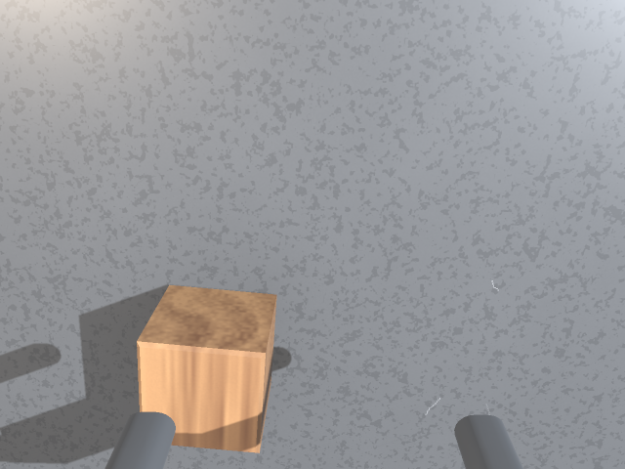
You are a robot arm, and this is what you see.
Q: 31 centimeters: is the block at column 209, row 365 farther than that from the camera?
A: No
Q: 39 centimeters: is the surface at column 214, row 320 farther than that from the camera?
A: No
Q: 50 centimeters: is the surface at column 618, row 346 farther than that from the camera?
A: No
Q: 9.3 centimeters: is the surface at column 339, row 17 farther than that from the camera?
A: Yes
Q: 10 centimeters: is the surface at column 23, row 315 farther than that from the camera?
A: Yes
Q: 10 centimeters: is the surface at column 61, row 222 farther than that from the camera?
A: Yes
